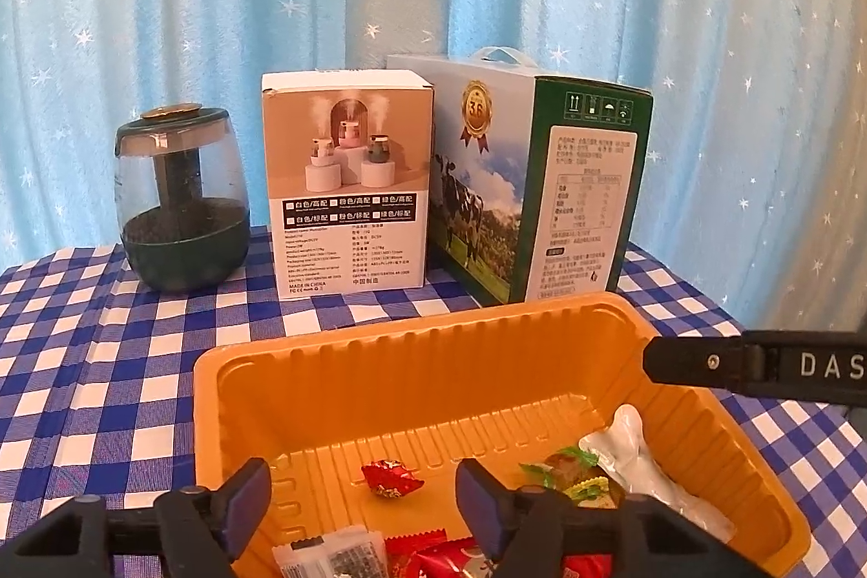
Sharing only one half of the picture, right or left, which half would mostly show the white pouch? right
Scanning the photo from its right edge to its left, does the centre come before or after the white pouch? after
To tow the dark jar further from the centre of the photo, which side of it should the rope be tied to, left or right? left
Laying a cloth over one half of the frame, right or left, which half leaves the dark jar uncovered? right
